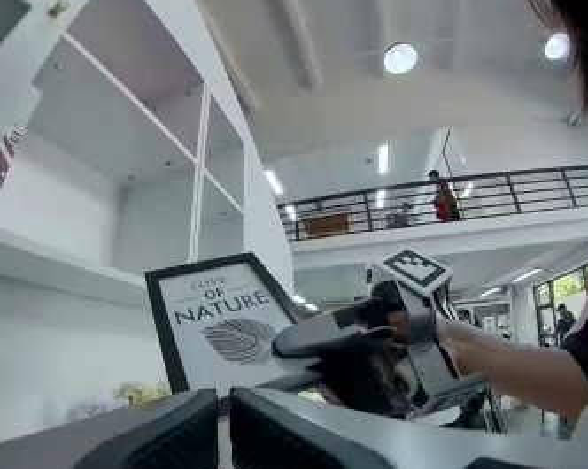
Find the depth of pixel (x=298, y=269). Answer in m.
4.827 meters

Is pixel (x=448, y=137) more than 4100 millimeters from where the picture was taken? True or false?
true

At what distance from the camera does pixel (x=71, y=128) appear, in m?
0.414 meters

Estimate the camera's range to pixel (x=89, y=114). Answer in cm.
40.0 centimeters

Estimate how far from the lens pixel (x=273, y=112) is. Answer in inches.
223.9 inches

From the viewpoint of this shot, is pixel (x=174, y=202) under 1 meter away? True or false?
true

